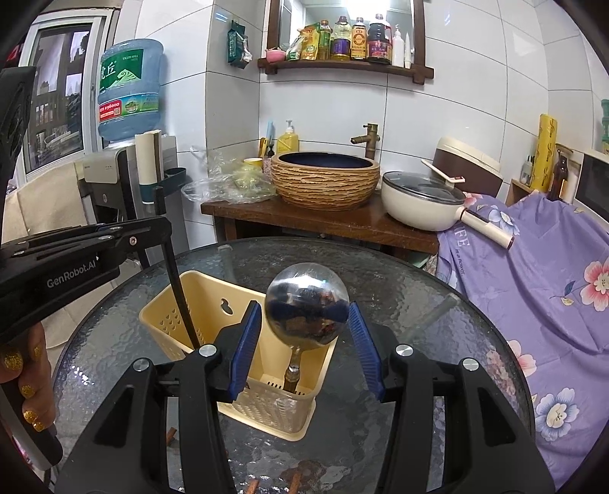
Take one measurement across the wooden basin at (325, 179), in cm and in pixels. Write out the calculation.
Real size ≈ 34.4 cm
Opposite edges: (270, 176), (376, 186)
Apparent size = √((376 − 270)² + (186 − 176)²) = 106 px
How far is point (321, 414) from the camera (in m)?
0.22
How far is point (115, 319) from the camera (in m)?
0.30
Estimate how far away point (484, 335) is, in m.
0.30
